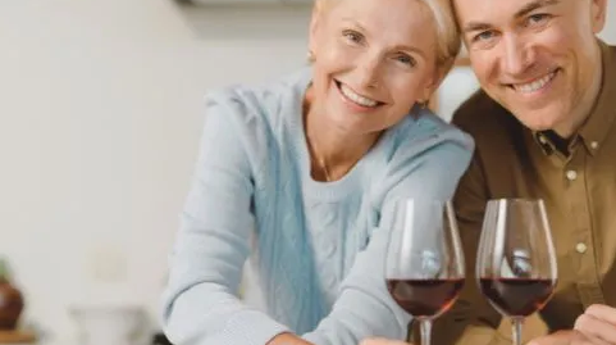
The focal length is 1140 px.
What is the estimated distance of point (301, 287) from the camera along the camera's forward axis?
1.74 meters

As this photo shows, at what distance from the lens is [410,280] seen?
4.05 feet

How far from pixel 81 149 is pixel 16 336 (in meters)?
0.69

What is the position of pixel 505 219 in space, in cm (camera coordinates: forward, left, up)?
(126, -22, -5)

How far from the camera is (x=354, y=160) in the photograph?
5.76 ft

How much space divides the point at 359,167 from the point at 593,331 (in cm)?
46

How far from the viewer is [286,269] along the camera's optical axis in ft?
5.71

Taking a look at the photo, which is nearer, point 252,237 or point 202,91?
point 252,237

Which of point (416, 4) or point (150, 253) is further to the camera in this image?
point (150, 253)

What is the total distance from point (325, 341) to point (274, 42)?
245 cm

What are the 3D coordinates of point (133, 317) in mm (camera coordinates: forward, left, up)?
(3604, 552, -458)

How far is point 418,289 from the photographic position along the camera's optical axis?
1232mm

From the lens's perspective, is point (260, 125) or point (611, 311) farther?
point (260, 125)

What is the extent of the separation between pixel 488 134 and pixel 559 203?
0.52ft

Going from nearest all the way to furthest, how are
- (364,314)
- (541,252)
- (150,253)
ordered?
(541,252) < (364,314) < (150,253)

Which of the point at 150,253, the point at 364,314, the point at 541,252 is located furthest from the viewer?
the point at 150,253

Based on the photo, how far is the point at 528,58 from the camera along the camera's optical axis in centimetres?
164

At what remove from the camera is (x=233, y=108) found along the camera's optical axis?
5.62 feet

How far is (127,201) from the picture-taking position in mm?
3874

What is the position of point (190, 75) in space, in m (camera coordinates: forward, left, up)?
(3.87, 0.40, 0.33)

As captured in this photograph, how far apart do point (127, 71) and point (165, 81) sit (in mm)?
138

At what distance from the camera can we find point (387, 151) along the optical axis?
5.54 ft

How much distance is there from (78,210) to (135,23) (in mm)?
667
